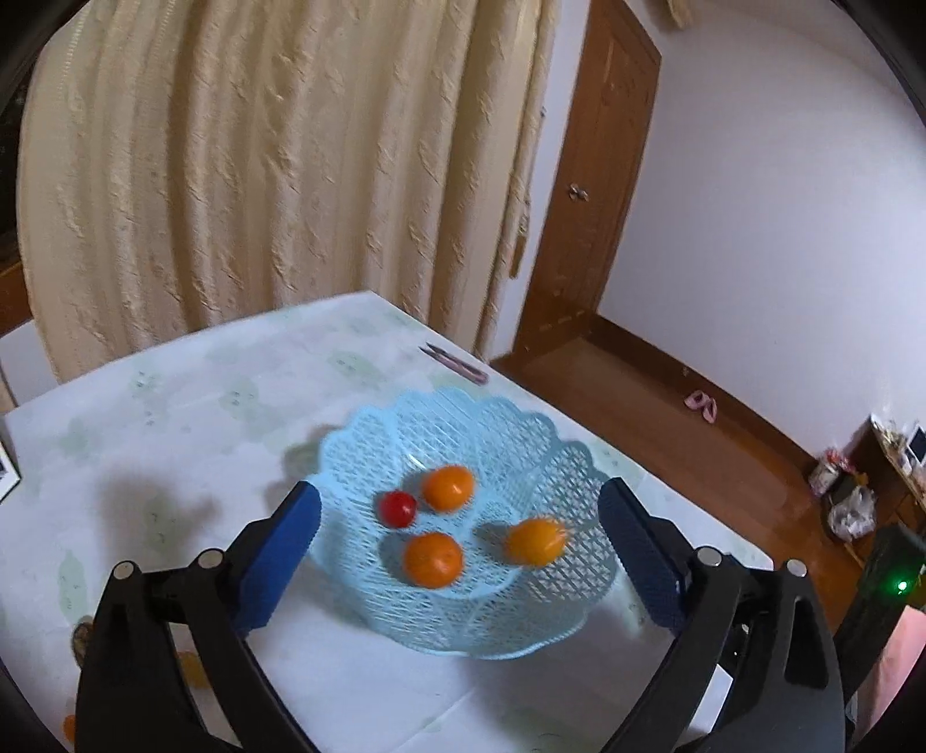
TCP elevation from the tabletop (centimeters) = 13
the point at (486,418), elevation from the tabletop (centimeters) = 4
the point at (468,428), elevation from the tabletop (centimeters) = 3
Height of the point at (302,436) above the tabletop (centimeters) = 0
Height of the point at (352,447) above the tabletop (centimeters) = 4
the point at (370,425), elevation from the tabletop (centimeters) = 5
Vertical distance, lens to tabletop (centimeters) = 24
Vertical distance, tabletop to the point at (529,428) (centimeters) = 4
